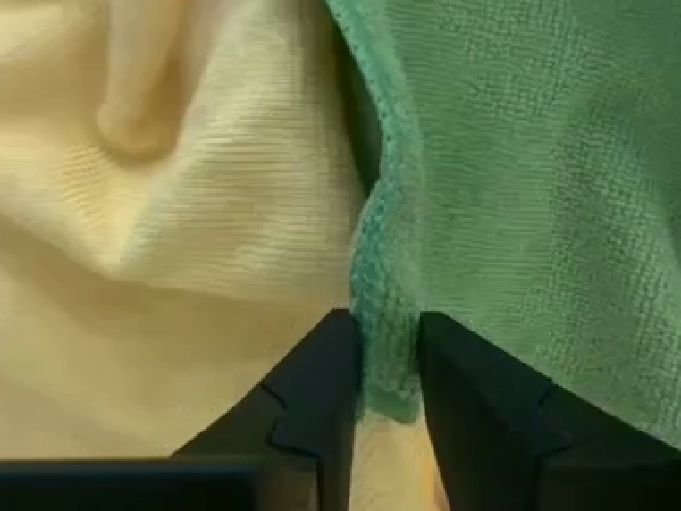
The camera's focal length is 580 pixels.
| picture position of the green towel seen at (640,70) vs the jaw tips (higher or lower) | Higher |
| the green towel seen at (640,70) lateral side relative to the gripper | Right |
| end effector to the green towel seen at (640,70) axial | 3.2 cm |
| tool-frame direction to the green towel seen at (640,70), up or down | Up |
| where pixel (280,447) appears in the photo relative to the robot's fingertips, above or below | Below |
